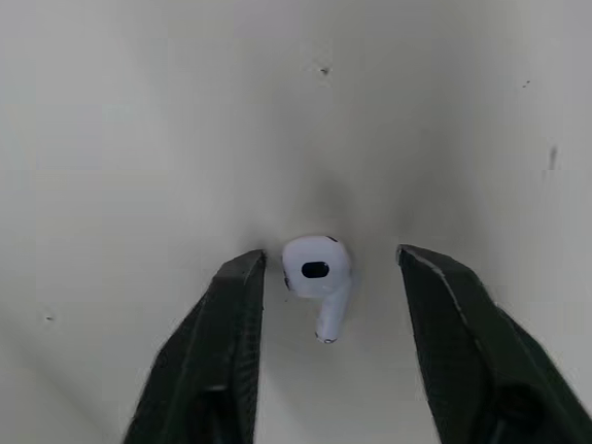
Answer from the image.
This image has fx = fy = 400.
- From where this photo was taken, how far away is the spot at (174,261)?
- 10.5 centimeters
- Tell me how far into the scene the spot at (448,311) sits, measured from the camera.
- 7.1 centimeters
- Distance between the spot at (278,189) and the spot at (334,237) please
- 1.9 centimeters
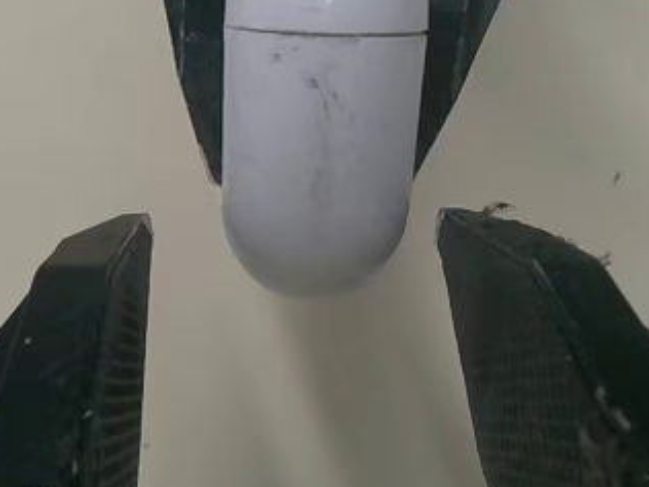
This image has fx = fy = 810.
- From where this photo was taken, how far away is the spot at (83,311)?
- 7.0 centimeters
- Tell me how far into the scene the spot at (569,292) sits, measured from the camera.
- 7.6 centimeters
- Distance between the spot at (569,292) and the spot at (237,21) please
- 4.4 centimeters
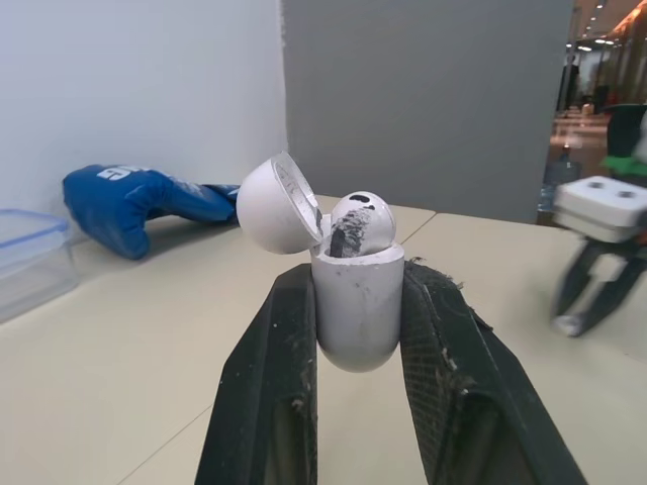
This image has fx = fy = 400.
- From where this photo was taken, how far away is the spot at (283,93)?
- 86.6 centimeters
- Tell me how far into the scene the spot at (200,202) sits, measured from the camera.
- 52.9 centimeters
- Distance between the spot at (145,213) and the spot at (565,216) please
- 43.0 centimeters
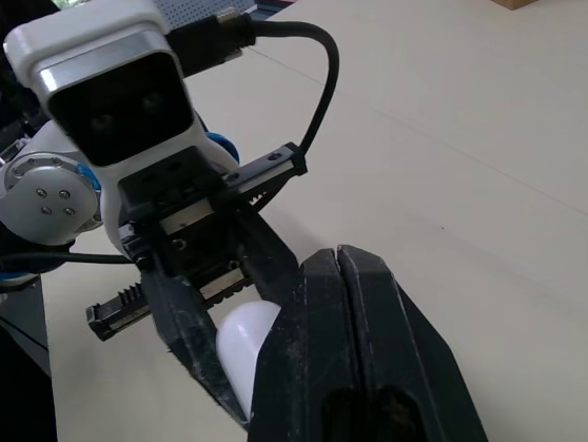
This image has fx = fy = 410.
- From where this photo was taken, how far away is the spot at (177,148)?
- 16.7 centimeters
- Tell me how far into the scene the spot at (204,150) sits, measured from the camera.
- 17.7 centimeters
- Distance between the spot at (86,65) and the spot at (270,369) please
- 11.1 centimeters
